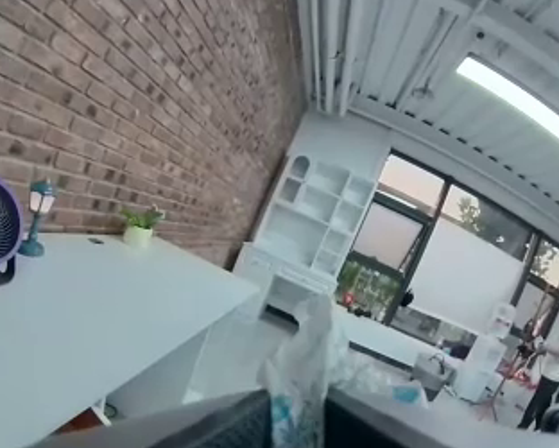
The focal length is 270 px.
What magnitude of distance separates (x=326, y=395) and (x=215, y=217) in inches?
79.24

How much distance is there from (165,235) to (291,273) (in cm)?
134.9

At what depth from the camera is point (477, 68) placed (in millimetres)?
1432

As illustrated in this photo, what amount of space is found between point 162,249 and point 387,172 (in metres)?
3.042

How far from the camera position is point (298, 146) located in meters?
3.167

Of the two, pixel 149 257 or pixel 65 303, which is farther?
pixel 149 257

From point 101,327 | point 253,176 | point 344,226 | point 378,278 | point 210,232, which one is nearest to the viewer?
point 101,327

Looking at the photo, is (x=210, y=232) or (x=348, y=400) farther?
(x=210, y=232)

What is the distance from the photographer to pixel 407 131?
297.6 centimetres

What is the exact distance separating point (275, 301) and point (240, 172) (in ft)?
5.469

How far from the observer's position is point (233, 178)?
204.1cm

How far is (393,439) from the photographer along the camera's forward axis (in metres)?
0.053

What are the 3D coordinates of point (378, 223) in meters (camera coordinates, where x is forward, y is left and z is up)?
(3.353, -1.280, 0.029)

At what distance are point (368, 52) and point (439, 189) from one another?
197.4 centimetres

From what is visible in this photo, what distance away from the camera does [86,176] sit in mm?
814

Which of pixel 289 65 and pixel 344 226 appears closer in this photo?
pixel 289 65

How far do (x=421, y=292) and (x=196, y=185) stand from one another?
3.099m

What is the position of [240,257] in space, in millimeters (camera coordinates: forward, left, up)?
(2562, 372, -314)

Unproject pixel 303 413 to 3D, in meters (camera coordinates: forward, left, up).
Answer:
(0.086, -0.009, -0.071)

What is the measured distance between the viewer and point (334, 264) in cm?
284.2

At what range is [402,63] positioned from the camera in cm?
227.2

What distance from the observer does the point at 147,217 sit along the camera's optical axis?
1033 millimetres

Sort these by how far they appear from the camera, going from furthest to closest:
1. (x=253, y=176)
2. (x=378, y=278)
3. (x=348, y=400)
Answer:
(x=378, y=278) > (x=253, y=176) > (x=348, y=400)
